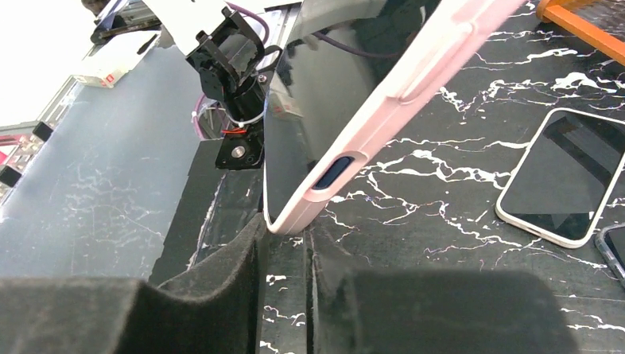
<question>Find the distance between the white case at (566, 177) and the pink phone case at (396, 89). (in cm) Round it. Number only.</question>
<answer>36</answer>
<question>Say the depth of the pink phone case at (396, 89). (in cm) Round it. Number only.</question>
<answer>6</answer>
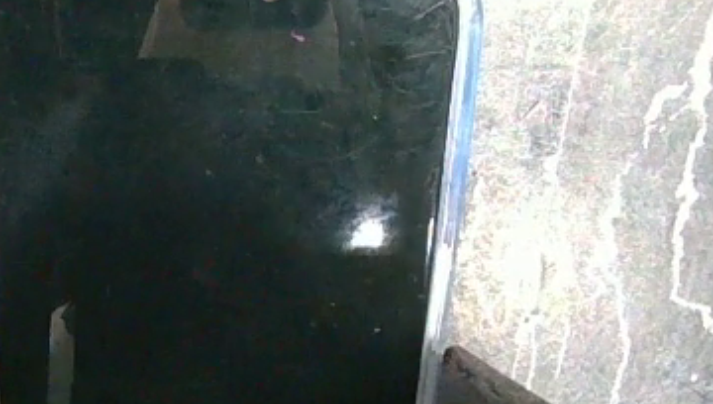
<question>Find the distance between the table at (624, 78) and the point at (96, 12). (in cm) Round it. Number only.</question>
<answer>8</answer>
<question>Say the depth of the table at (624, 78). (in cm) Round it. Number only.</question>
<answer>15</answer>
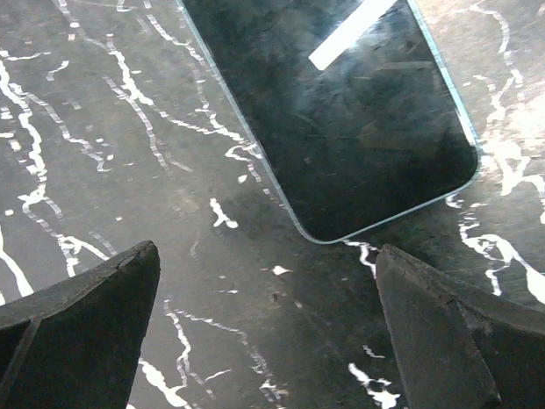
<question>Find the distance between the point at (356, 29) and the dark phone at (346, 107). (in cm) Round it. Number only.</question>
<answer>3</answer>
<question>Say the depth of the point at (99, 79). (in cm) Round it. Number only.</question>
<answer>17</answer>
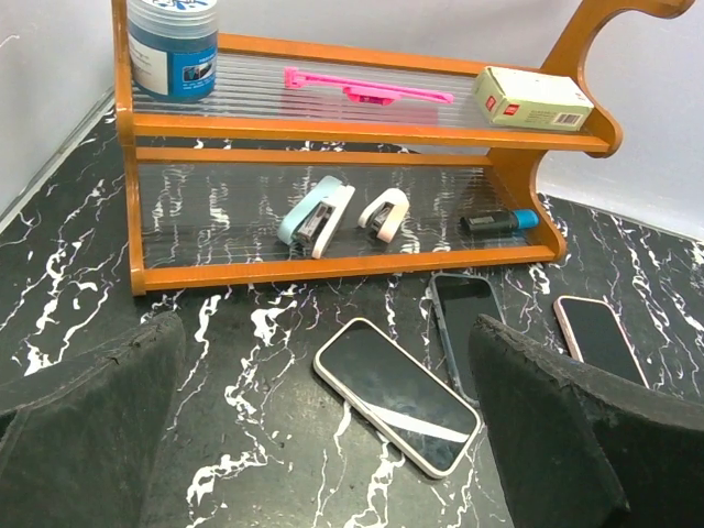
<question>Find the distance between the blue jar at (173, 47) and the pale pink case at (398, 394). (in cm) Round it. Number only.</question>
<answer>33</answer>
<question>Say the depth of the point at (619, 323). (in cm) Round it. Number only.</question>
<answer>56</answer>
